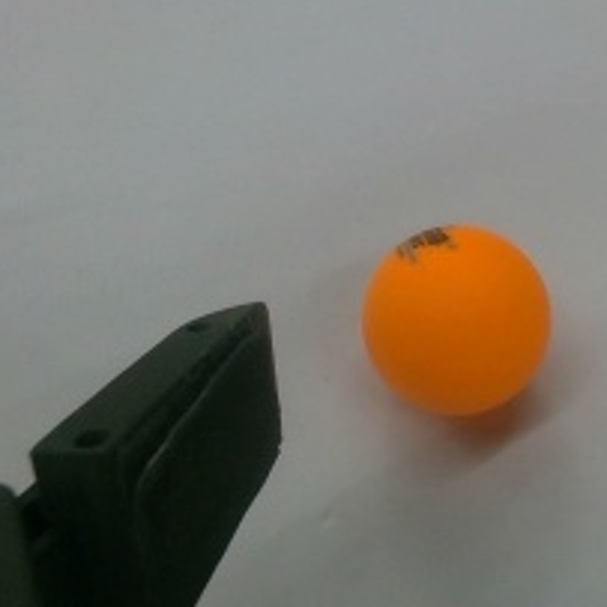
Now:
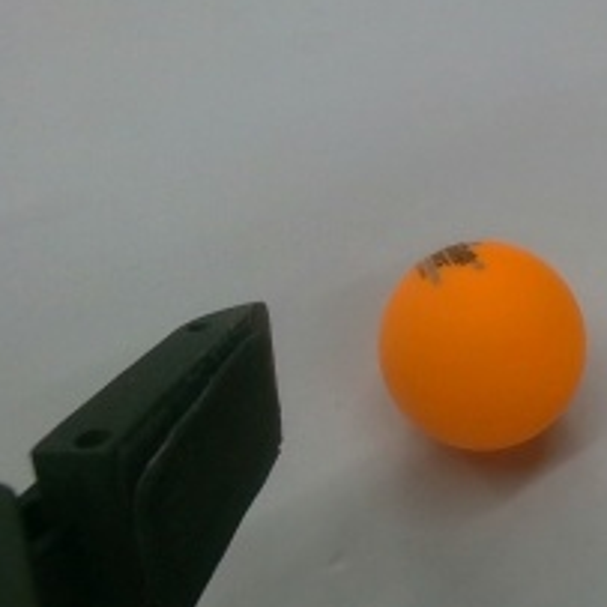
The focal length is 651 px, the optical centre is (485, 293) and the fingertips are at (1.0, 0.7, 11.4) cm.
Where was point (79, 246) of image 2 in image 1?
[81, 239]
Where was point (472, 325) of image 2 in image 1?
[446, 300]
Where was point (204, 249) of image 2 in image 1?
[201, 238]
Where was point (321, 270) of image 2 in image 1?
[310, 257]
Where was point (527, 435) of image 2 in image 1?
[499, 400]
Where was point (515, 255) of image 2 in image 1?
[485, 237]
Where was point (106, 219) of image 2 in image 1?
[106, 213]
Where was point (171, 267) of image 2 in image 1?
[171, 256]
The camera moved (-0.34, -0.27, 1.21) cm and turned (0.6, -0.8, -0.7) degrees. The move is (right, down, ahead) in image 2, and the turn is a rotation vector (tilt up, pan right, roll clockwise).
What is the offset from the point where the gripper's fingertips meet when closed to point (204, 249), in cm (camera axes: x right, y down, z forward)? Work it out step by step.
Match in image 1: (201, 238)
Lens distortion: small
With the camera's turn undone = (201, 238) rotated by (-0.6, 0.8, 0.7) degrees = (213, 242)
Parallax in x = 213 − 204 = 9 px, too small to triangulate
Depth ≈ 15.9 cm
Right of the camera = (x − centre x) × depth ÷ focal length = (204 − 485) × 15.9 ÷ 651 = -6.9 cm
Down from the camera = (y − centre y) × depth ÷ focal length = (249 − 293) × 15.9 ÷ 651 = -1.1 cm
From the fingertips = (right, down, depth) − fingertips = (-6.9, -1.1, 15.9) − (1.0, 0.7, 11.4) = (-7.9, -1.8, 4.5) cm
Between the fingers? no
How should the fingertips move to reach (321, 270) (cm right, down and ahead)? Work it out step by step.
Match in image 1: (310, 257)
Lens distortion: small
With the camera's turn undone = (310, 257) rotated by (-0.6, 0.8, 0.7) degrees = (320, 262)
Parallax in y = 262 − 270 = -8 px, too small to triangulate
Depth ≈ 15.8 cm
Right of the camera = (x − centre x) × depth ÷ focal length = (321 − 485) × 15.8 ÷ 651 = -4.0 cm
Down from the camera = (y − centre y) × depth ÷ focal length = (270 − 293) × 15.8 ÷ 651 = -0.6 cm
From the fingertips = (right, down, depth) − fingertips = (-4.0, -0.6, 15.8) − (1.0, 0.7, 11.4) = (-5.0, -1.3, 4.4) cm
Between the fingers? no
